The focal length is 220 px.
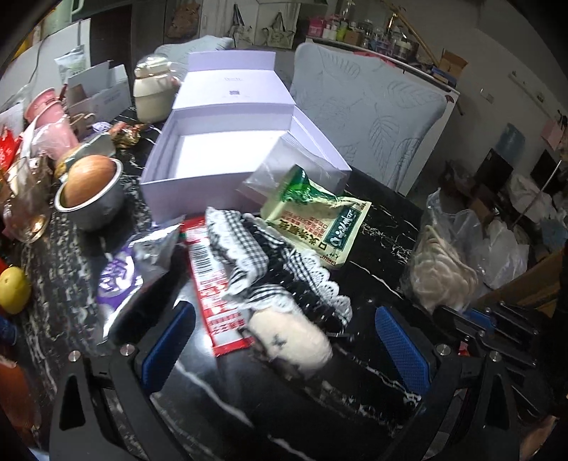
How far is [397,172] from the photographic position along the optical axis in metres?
0.50

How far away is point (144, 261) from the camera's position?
148mm

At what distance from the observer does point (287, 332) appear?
107 mm

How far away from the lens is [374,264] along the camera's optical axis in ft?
0.73

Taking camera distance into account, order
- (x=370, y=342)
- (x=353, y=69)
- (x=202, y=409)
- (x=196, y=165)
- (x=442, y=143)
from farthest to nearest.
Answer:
(x=442, y=143) > (x=353, y=69) > (x=196, y=165) > (x=370, y=342) > (x=202, y=409)

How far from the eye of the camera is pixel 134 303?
12.8 cm

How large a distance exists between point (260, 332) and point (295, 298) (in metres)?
0.03

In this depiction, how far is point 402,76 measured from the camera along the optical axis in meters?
0.41

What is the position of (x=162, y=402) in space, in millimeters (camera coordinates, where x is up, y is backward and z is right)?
(-125, -113, -93)

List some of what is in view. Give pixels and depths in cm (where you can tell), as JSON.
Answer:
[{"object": "green snack packet", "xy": [319, 216], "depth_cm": 16.6}, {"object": "red packet", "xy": [212, 279], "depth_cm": 17.7}, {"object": "onion", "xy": [90, 187]}, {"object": "purple foil bag", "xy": [124, 269], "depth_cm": 13.6}, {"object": "open lilac box", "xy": [227, 156], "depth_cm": 30.5}, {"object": "lemon", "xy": [12, 289]}]

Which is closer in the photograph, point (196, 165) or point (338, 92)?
point (196, 165)

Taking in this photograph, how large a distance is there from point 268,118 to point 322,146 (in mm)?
147

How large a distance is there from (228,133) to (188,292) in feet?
0.97

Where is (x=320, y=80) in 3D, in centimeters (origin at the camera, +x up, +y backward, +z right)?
(45.3, -49.1, 10.6)

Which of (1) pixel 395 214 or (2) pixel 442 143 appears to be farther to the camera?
(2) pixel 442 143

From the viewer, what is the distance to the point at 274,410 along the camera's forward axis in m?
0.13

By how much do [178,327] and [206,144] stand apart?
1.036ft

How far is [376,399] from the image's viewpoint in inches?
5.32
